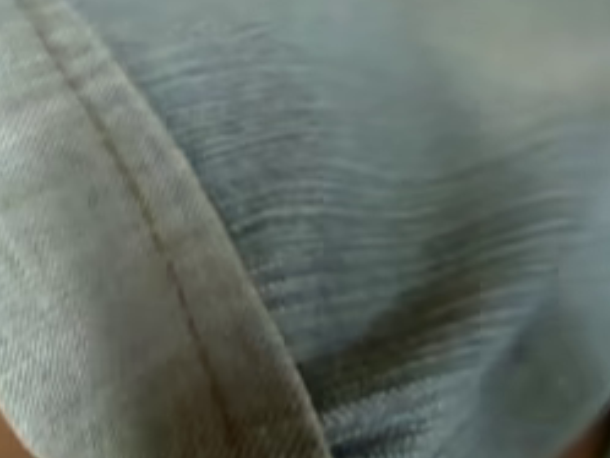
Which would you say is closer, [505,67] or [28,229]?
[28,229]

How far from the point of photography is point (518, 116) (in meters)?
0.248

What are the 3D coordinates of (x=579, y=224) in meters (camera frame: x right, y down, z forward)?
(0.081, -0.002, 0.256)

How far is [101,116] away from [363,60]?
83 millimetres

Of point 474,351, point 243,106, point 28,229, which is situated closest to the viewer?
point 28,229

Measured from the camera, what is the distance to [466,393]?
24.7 centimetres

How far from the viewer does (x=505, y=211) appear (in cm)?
24.7

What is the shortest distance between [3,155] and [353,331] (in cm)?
10.8

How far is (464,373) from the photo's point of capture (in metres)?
0.245

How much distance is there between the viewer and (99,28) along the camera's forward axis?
192mm

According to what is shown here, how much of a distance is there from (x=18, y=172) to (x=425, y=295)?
0.404ft

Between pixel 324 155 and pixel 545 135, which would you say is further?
pixel 545 135

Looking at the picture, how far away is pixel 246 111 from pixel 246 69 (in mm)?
11

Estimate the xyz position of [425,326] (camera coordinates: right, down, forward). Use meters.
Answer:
(0.033, 0.028, 0.238)

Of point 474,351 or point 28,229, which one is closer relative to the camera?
point 28,229

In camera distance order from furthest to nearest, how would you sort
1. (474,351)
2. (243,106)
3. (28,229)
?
(474,351) → (243,106) → (28,229)

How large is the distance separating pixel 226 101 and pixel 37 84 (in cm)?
5.3

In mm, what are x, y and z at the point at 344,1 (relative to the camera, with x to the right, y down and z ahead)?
(10, -63, 225)

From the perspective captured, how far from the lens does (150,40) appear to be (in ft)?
0.656

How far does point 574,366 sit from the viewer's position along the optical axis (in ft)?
0.859

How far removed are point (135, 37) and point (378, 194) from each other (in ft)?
0.265

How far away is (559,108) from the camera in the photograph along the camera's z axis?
0.831 feet

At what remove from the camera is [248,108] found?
21.3 centimetres
